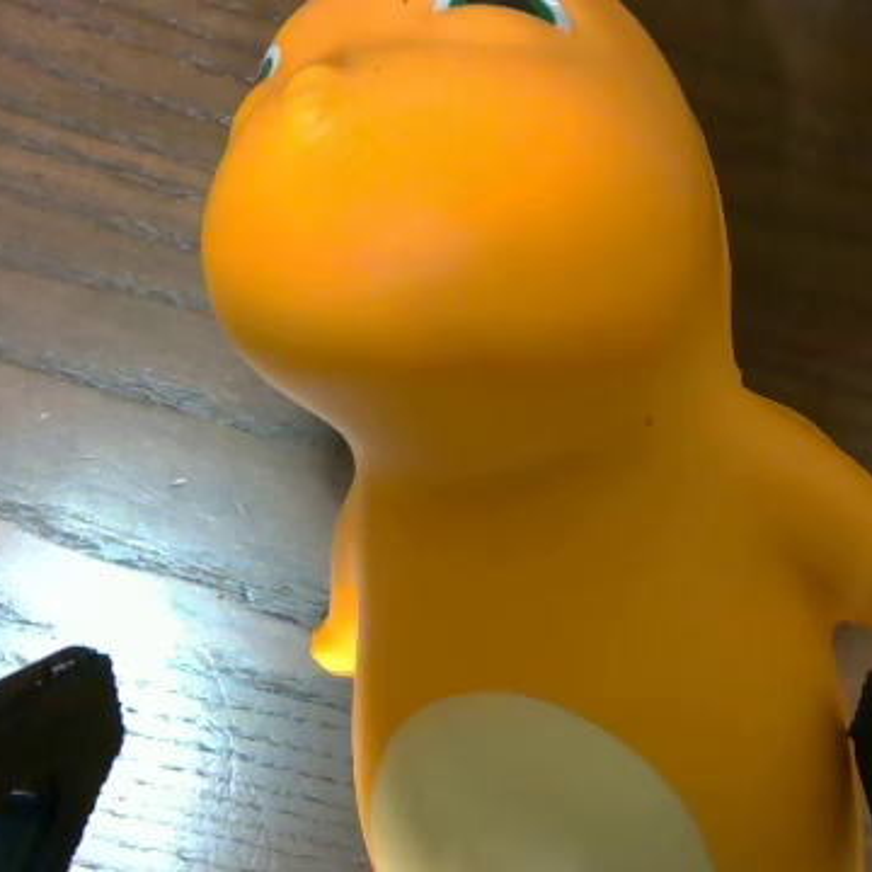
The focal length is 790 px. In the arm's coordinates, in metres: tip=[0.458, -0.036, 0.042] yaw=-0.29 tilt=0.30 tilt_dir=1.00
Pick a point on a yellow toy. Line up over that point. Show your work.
Yellow toy: at (618, 536)
Spot straight below the gripper: (478, 721)
Error right in the image ≈ 0.016 m
Error up in the image ≈ 0.024 m
Image right, in the arm's axes = (cos(yaw), sin(yaw)) = (cos(-0.29), sin(-0.29)) = (0.958, -0.286)
Image up, in the arm's axes = (-sin(yaw), cos(yaw)) = (0.286, 0.958)
Move = error right × image right + error up × image up = 0.016 × (0.958, -0.286) + 0.024 × (0.286, 0.958) = (0.022, 0.018) m
Goal = tip + move = (0.458, -0.036) + (0.022, 0.018) = (0.480, -0.018) m
Distance to move = √(0.022² + 0.018²) = 0.028 m
Lined up before moving (within 0.02 m)? 0.028 ≥ 0.02, so no
